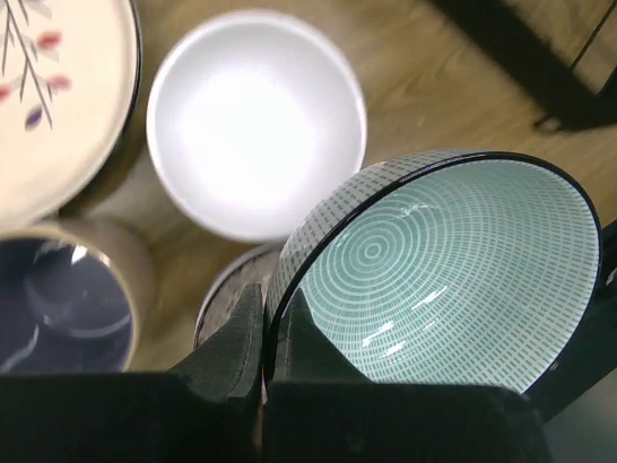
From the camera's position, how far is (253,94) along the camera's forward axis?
261 millimetres

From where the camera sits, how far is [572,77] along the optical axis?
30.1 cm

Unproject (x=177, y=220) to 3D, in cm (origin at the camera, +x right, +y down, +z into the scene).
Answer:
(-9.0, -0.7, 30.2)

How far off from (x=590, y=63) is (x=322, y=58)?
0.894 ft

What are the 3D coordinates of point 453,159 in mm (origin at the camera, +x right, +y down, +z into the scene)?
(36, -18, 112)

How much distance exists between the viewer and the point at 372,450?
0.100 ft

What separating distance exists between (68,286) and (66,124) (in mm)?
106

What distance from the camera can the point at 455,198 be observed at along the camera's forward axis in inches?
6.30

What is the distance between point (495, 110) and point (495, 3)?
0.308 feet

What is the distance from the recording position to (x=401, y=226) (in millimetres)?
171

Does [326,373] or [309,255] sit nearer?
[326,373]

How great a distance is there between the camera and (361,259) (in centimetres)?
17.4

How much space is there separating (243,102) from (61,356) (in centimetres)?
18.8

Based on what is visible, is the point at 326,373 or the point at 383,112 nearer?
the point at 326,373

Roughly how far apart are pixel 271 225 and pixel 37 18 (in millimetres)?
168

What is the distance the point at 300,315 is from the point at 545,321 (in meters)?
0.100

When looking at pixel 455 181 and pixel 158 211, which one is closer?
pixel 455 181

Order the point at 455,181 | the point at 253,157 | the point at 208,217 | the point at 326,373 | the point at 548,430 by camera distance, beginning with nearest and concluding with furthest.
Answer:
the point at 326,373
the point at 455,181
the point at 208,217
the point at 253,157
the point at 548,430

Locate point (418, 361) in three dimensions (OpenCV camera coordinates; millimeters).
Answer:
(44, 53, 178)

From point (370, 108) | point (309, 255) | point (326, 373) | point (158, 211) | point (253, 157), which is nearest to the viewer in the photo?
point (326, 373)

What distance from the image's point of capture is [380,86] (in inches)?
13.08

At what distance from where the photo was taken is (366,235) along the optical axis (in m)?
0.169

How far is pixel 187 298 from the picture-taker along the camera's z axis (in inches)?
12.11
